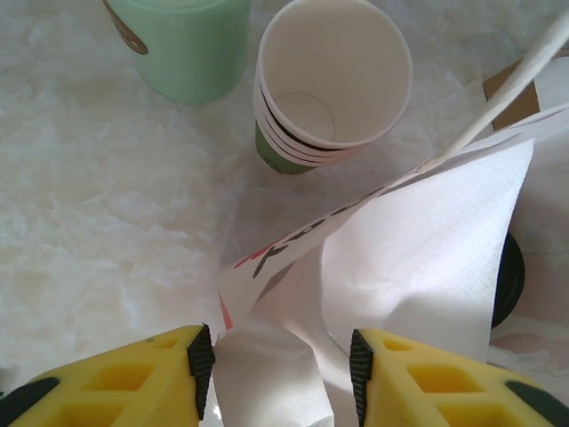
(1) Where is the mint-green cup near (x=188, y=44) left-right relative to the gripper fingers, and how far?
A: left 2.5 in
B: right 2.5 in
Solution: A
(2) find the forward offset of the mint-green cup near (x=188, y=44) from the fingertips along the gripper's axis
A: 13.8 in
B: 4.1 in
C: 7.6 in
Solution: C
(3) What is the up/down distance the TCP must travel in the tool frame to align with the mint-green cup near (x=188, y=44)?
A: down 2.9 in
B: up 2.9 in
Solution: B
